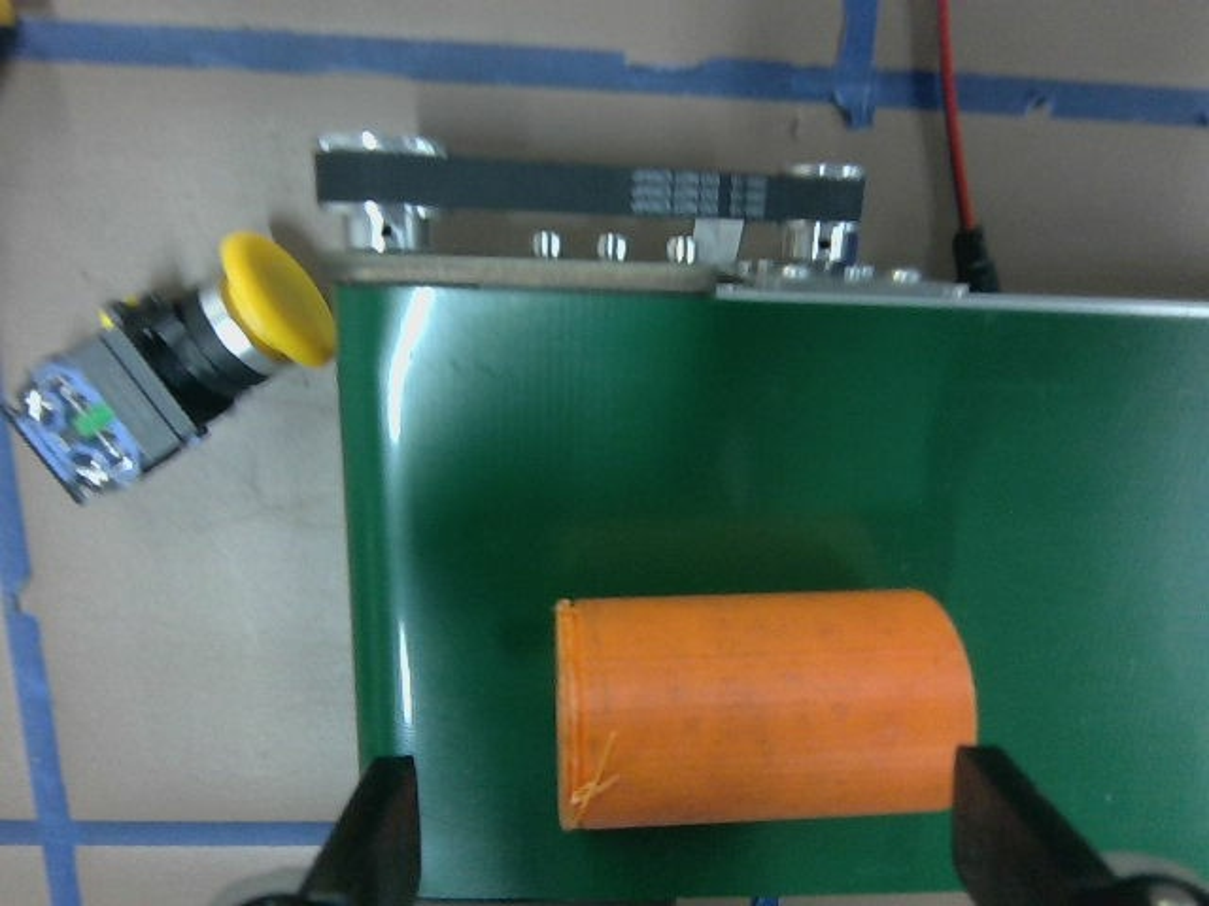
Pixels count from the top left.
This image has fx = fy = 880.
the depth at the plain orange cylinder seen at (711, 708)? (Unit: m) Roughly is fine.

0.17 meters.

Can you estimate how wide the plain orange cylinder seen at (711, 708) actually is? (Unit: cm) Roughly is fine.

4 centimeters.

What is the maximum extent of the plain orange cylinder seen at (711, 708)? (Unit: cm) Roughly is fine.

8 centimeters.

